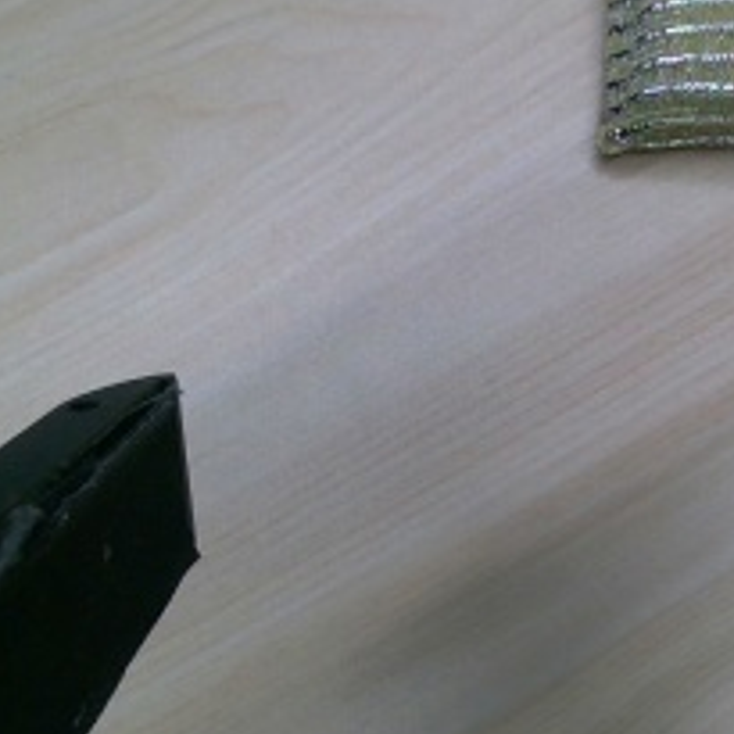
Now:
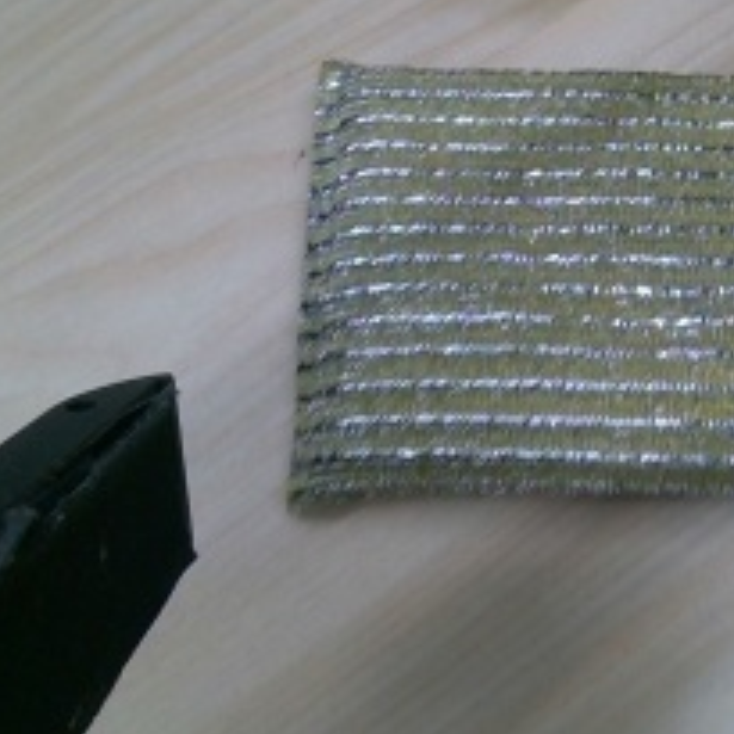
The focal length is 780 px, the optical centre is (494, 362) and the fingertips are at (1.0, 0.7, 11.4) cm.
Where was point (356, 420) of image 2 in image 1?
[678, 59]
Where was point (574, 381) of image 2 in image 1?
out of view
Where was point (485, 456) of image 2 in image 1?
out of view
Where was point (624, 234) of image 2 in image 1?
out of view
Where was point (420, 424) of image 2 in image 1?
out of view
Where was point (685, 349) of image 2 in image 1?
out of view
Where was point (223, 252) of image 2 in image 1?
out of view
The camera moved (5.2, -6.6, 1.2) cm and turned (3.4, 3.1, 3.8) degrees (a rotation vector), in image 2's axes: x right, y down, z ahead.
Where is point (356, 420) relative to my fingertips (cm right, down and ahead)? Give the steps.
In image 1: (678, 59)
Lens distortion: small
Without the rotation = (678, 59) rotated by (-3.4, -3.1, -3.8) degrees = (612, 104)
Disparity in y = 104 - 420 = -316 px
Pixels from centre = 104 - 362 = -258 px
Depth = (focal length × move down - pixels from centre × move ahead) / disparity = (780 × (-6.6) - (-258) × 1.2) / (-316) = (-5148 - (-309.6)) / (-316) = -4838.4 / (-316) = 15.3 cm
Right of the camera = (x - centre x) × depth / focal length = (356 - 494) × 15.3 / 780 = -2.7 cm
Down from the camera = (y - centre y) × depth / focal length = (420 - 362) × 15.3 / 780 = 1.1 cm
From the fingertips = (right, down, depth) - fingertips = (-2.7, 1.1, 15.3) - (1.0, 0.7, 11.4) = (-3.7, 0.4, 3.9) cm
Between the fingers? no
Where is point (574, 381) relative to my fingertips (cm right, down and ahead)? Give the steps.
In image 1: out of view, so can't triangulate
Estimated depth ≈ 15.2 cm
Right of the camera = (x - centre x) × depth / focal length = (574 - 494) × 15.2 / 780 = 1.6 cm
Down from the camera = (y - centre y) × depth / focal length = (381 - 362) × 15.2 / 780 = 0.4 cm
From the fingertips = (right, down, depth) - fingertips = (1.6, 0.4, 15.2) - (1.0, 0.7, 11.4) = (0.6, -0.3, 3.8) cm
Between the fingers? no
